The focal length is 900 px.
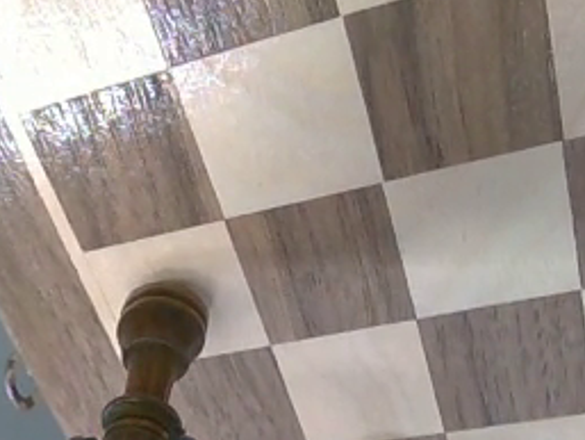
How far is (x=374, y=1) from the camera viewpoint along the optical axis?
14.8 centimetres

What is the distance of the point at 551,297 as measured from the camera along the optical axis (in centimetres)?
17.4

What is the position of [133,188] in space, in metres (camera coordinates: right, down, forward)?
(-0.030, -0.006, 0.167)

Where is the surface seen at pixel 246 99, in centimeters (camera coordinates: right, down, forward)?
(-0.8, -2.0, 15.7)

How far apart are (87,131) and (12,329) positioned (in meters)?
0.052

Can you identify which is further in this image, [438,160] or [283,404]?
[283,404]

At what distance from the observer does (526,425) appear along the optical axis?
0.622 ft

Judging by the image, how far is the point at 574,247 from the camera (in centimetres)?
16.8

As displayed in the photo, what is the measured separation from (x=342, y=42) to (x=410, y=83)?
1.3cm

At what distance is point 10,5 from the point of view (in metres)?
0.151

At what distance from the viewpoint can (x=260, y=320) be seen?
180 millimetres

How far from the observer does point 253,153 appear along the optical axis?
162mm

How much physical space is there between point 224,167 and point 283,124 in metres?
0.014

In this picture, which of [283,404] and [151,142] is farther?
[283,404]

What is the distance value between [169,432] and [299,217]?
0.048 m

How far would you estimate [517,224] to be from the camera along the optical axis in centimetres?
16.7

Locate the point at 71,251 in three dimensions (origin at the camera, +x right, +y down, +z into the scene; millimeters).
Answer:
(-44, 6, 175)

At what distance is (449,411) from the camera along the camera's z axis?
18.9cm

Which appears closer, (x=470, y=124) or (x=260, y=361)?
(x=470, y=124)

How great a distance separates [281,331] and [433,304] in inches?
1.19
